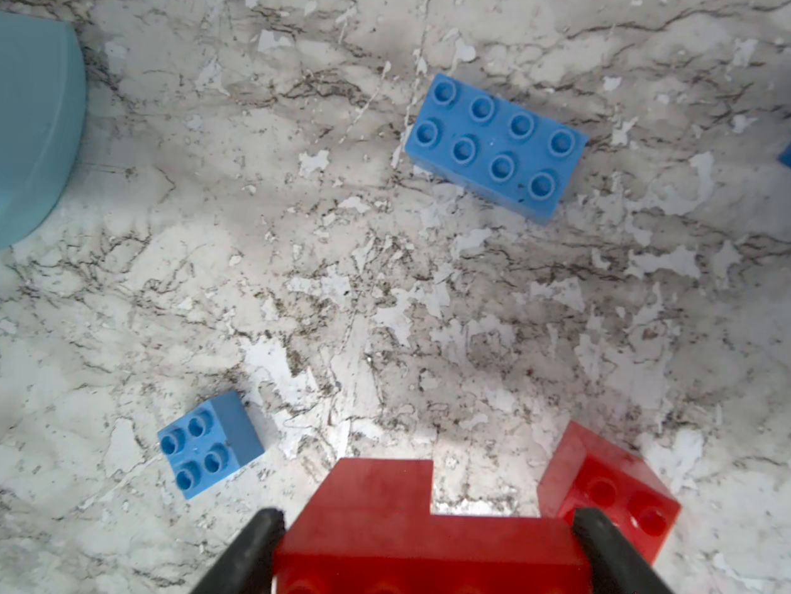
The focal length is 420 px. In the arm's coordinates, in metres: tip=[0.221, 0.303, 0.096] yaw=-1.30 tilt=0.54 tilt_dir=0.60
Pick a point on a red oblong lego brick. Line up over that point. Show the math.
Red oblong lego brick: pixel (425, 575)
Where the gripper would land: (420, 538)
Gap right in the picture ~ 0.006 m
Gap up in the picture ~ 0.008 m, ignoring height (the point only appears below the landing spot because of the viewpoint)
Picture right, in the arm's axes = (cos(yaw), sin(yaw)) = (cos(-1.30), sin(-1.30)) = (0.267, -0.964)
Picture up, in the arm's axes = (-sin(yaw), cos(yaw)) = (0.964, 0.267)
Move = gap right * picture right + gap up * picture up = 0.006 * (0.267, -0.964) + 0.008 * (0.964, 0.267) = (0.009, -0.004) m
Goal = tip + move = (0.221, 0.303) + (0.009, -0.004) = (0.230, 0.299) m
Length of the move = sqrt(0.009**2 + (-0.004)**2) = 0.010 m
Already lined up (within 0.02 m)? 0.010 < 0.02, so yes
